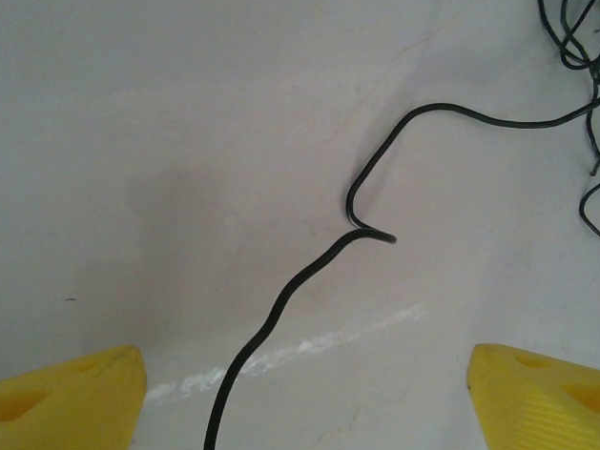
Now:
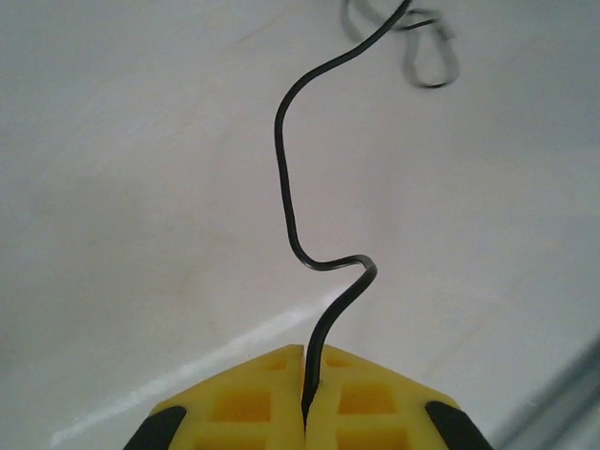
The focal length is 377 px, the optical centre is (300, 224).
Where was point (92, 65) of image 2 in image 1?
[270, 68]
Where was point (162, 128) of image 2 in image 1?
[323, 133]
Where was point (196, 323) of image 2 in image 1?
[328, 329]
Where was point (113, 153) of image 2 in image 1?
[277, 153]
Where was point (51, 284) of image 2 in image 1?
[209, 271]
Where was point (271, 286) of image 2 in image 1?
[402, 302]
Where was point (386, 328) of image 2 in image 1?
hidden
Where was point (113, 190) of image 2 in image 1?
[273, 188]
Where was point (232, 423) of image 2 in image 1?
on the gripper
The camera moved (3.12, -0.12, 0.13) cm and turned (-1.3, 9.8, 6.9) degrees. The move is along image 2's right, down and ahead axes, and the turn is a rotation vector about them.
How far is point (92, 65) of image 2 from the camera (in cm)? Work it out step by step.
In image 1: (270, 68)
Lens distortion: small
With the camera's turn undone = (270, 68) rotated by (1.3, -9.8, -6.9) degrees = (183, 61)
Disparity in x = 183 − 92 = 91 px
Pixels from centre = 183 − 300 = -117 px
Depth = (focal length × move right − pixels from centre × move ahead) / disparity = (377 × 3.12 − (-117) × 0.13) / 91 = (1176.24 − (-15.21)) / 91 = 1191.45 / 91 = 13.1 cm
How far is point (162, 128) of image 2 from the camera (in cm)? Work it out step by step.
In image 1: (323, 133)
Lens distortion: small
With the camera's turn undone = (323, 133) rotated by (1.3, -9.8, -6.9) degrees = (247, 125)
Disparity in x = 247 − 162 = 85 px
Pixels from centre = 247 − 300 = -53 px
Depth = (focal length × move right − pixels from centre × move ahead) / disparity = (377 × 3.12 − (-53) × 0.13) / 85 = (1176.24 − (-6.89)) / 85 = 1183.13 / 85 = 13.9 cm
